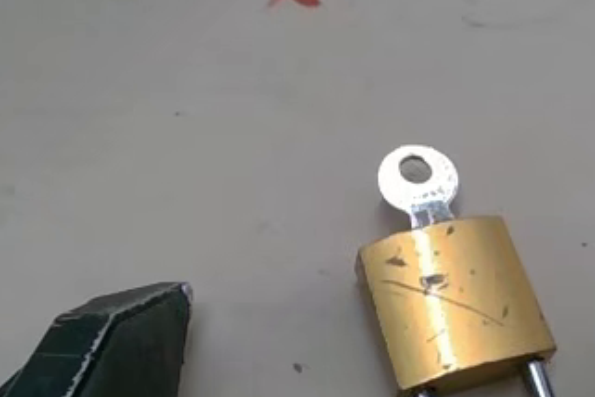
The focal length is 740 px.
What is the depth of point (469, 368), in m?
0.096
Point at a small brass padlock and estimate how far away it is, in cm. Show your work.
Position in the image: (455, 305)
Edges: (389, 357), (534, 296)
Size in pixels = √((534 - 389)² + (357 - 296)²) = 157 px
Real size ≈ 2.2 cm
Depth = focal length × real size / size in pixels = 740 × 2.2 / 157 = 10.4 cm
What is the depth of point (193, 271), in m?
0.108
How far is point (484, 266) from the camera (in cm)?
10.2
